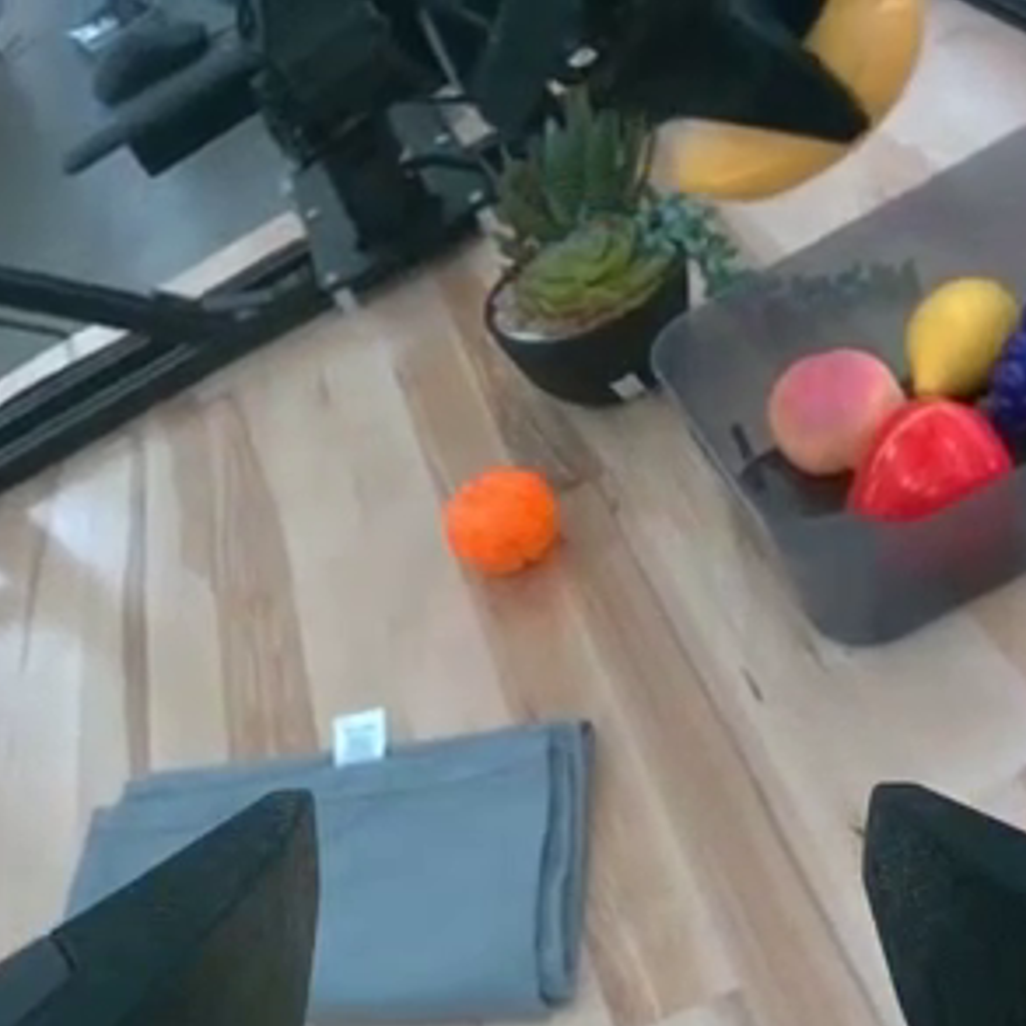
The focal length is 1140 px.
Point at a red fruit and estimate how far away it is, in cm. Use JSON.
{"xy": [940, 456], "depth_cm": 39.6}
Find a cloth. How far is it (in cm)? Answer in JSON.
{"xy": [449, 943], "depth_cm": 40.3}
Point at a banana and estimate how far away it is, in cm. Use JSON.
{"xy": [744, 166], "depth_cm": 37.0}
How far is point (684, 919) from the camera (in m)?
0.388
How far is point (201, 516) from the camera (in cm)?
67.5
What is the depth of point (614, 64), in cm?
33.5
